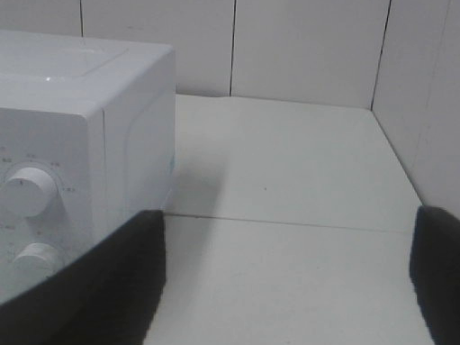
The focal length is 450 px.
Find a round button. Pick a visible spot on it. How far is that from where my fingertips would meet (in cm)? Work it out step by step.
Where the fingertips would meet: pixel (288, 240), depth ≈ 12.0 cm
Round button: pixel (29, 192), depth ≈ 35.6 cm
Ahead = object depth - fingertip depth = 35.6 - 12.0 = 23.6 cm
Right of the fingertips ≈ -20.3 cm
Down from the fingertips ≈ 2.2 cm
Distance = √(ahead² + right² + down²) = √(23.6² + (-20.3)² + 2.2²) = 31.2 cm
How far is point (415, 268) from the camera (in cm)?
11.9
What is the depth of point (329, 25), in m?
1.07
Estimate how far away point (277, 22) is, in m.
1.06
